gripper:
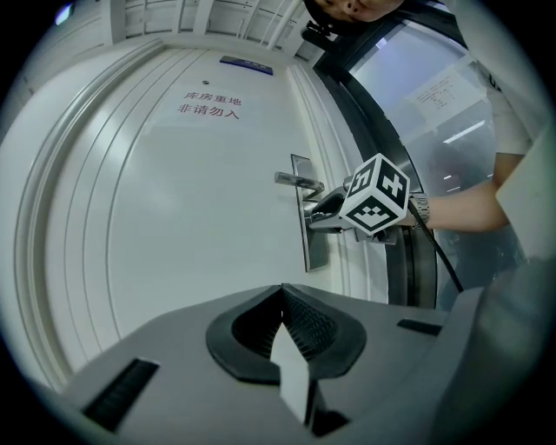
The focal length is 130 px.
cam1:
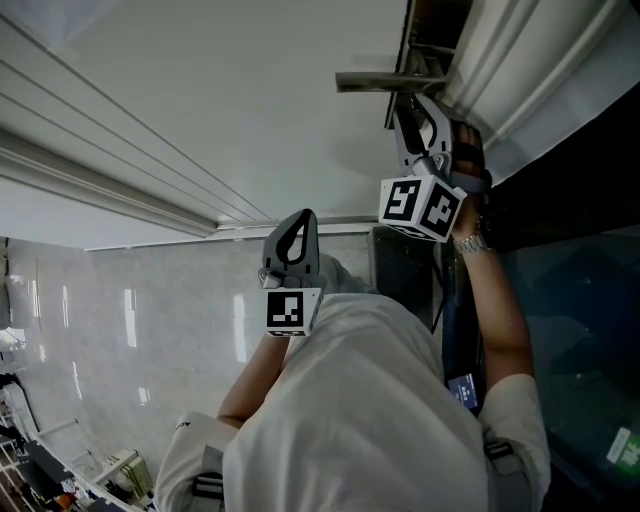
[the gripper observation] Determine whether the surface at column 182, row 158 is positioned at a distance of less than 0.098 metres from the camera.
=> No
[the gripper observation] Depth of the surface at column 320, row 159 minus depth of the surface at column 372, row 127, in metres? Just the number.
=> -0.159
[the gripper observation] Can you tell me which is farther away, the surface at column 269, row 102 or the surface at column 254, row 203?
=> surface at column 269, row 102
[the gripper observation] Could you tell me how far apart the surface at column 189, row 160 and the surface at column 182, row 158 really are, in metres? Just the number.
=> 0.020
